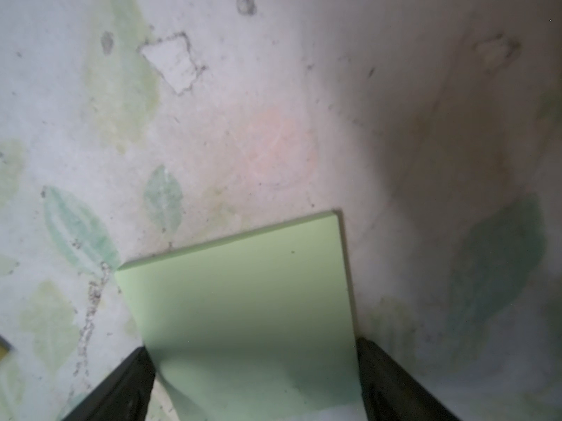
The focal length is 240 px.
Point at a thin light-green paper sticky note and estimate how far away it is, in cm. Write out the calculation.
Pixel: (239, 304)
Edge pixels: (150, 355), (349, 304)
Apparent size = sqrt((349 - 150)**2 + (355 - 304)**2) = 205 px
True size ~ 7.8 cm
Distance = focal length * true size / apparent size = 240 * 7.8 / 205 = 9.1 cm
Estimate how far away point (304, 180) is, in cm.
7.8
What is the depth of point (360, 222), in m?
0.081
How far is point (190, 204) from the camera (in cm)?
8.0
